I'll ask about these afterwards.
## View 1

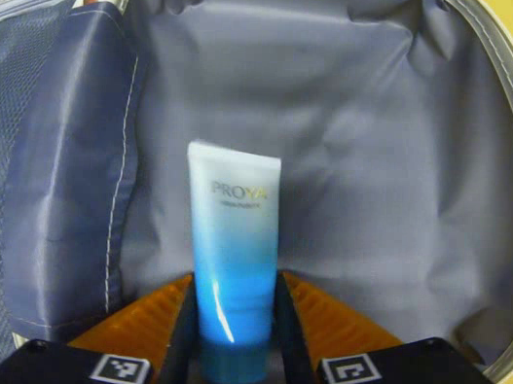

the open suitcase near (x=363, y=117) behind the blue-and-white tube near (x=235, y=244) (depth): 4.4 centimetres
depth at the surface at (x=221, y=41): 16.5 centimetres
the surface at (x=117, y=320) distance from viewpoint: 9.8 centimetres
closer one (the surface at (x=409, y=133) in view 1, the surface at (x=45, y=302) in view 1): the surface at (x=45, y=302) in view 1
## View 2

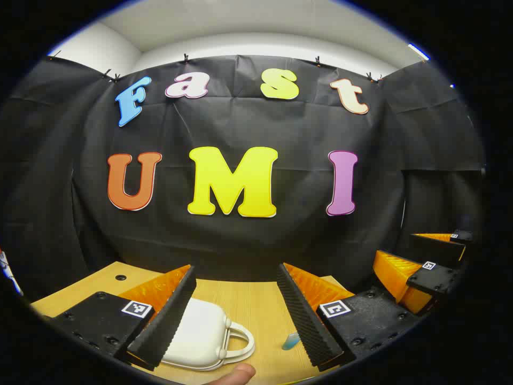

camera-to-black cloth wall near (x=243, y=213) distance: 59.3 centimetres
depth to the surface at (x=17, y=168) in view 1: 9.0 centimetres
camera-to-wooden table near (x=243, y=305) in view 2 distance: 47.4 centimetres
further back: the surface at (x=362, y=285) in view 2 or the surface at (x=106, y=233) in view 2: the surface at (x=362, y=285) in view 2
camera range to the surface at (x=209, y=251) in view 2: 59.9 centimetres
